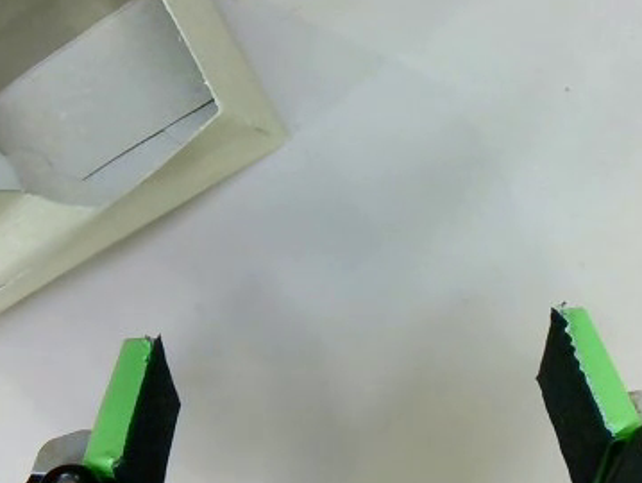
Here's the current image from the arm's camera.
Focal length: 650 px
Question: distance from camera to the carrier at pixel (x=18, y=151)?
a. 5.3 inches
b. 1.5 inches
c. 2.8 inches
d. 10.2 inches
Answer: d. 10.2 inches

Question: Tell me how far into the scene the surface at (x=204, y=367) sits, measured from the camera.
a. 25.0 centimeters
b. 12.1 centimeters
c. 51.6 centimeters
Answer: a. 25.0 centimeters

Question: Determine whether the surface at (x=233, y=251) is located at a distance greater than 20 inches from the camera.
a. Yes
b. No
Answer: b. No

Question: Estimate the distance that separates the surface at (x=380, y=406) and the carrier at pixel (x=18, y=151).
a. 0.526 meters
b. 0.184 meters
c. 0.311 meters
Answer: b. 0.184 meters

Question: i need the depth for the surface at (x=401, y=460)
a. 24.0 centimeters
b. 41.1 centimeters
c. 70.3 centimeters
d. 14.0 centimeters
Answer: a. 24.0 centimeters

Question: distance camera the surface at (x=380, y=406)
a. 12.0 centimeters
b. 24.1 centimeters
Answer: b. 24.1 centimeters

